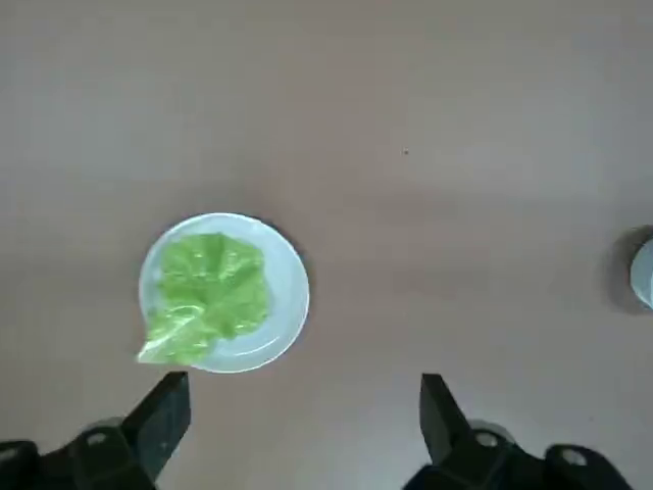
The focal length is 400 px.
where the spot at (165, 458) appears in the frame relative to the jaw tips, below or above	Below.
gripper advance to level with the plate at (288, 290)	297 millimeters.
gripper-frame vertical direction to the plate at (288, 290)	Down.
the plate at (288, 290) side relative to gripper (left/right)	Left.
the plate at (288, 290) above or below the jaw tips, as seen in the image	Above.
